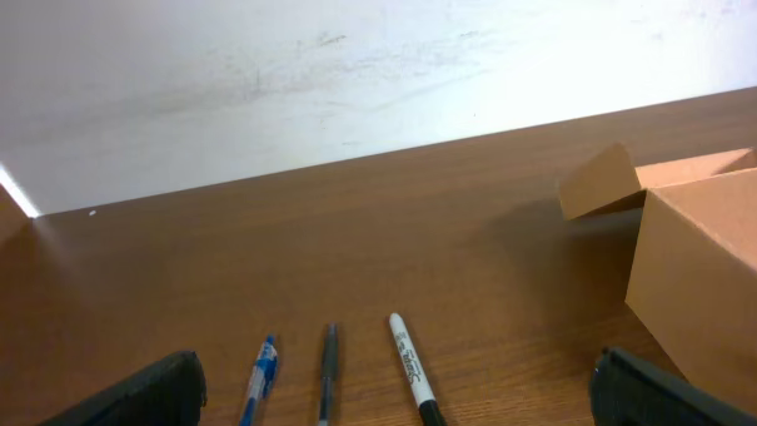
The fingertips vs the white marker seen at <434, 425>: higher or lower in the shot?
The fingertips are higher in the shot.
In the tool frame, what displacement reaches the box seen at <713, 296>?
Go 171 mm to the right, 59 mm down and 110 mm forward.
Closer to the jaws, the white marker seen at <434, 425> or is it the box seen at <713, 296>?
Closer one's the white marker.
